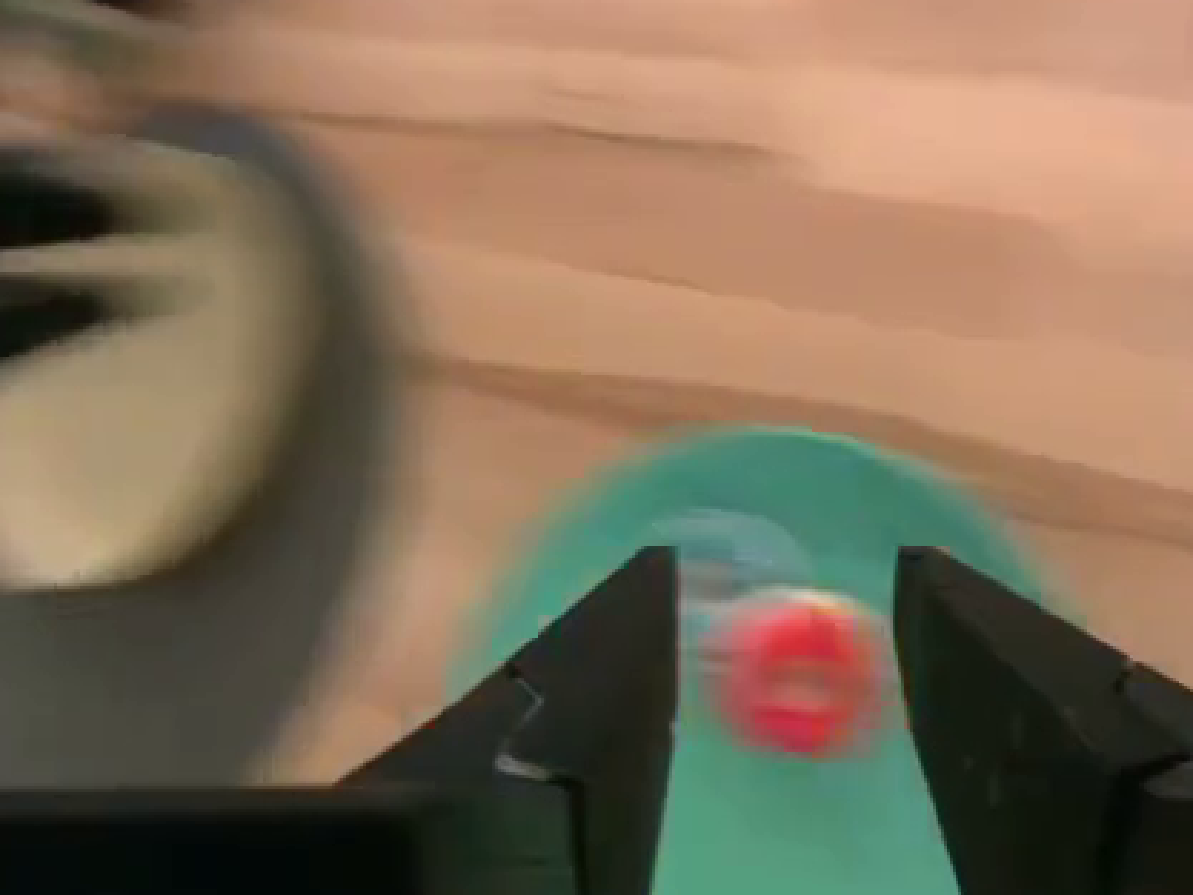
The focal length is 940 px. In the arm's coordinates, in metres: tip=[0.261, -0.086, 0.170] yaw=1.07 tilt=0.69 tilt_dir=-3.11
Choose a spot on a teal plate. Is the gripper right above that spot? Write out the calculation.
Teal plate: at (808, 873)
Going straight down, the gripper lands at: (992, 627)
Gap right in the image ≈ -0.056 m
Gap up in the image ≈ -0.071 m
Image right, in the arm's axes = (cos(yaw), sin(yaw)) = (cos(1.07), sin(1.07)) = (0.480, 0.877)
Image up, in the arm's axes = (-sin(yaw), cos(yaw)) = (-0.877, 0.480)
Move = gap right · image right + gap up · image up = -0.056 · (0.480, 0.877) + (-0.071) · (-0.877, 0.480) = (0.035, -0.083) m
Target = tip + move = (0.261, -0.086) + (0.035, -0.083) = (0.296, -0.169) m
Length of the move = √(0.035² + (-0.083)²) = 0.090 m
Lined up (within 0.02 m)? 0.090 ≥ 0.02, so no
